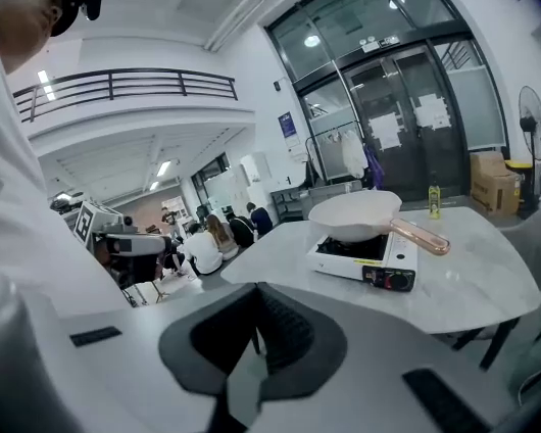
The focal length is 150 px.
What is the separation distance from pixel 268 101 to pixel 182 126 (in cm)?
183.3

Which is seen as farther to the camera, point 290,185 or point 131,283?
point 290,185

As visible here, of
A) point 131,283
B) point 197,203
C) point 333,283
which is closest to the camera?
point 131,283

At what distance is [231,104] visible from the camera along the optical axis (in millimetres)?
2733

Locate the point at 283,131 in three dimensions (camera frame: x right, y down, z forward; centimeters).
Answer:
(28.2, -172.8, 289.3)

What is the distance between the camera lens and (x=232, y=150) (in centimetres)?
400.1

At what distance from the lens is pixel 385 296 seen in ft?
1.093

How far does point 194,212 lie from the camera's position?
200.23 inches

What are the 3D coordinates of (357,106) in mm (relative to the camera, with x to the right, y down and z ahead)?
(1546, -1862, 2151)

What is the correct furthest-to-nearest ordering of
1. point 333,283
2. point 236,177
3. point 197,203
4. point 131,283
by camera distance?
point 197,203 > point 236,177 > point 333,283 > point 131,283

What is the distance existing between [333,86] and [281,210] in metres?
2.756

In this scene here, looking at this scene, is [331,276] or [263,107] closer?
[331,276]

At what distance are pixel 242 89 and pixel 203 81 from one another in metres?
0.939

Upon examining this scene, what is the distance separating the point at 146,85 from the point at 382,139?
414.6cm

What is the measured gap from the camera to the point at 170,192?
4763 millimetres

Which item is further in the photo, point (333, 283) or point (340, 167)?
point (340, 167)

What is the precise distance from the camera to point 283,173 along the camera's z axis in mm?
3290

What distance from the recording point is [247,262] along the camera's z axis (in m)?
0.746

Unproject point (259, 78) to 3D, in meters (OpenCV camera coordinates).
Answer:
(-0.174, -2.980, 2.632)

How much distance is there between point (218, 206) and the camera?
5.188 meters

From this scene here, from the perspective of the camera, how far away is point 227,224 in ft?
8.653

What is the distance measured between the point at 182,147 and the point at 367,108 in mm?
4348

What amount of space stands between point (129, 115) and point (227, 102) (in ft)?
6.242
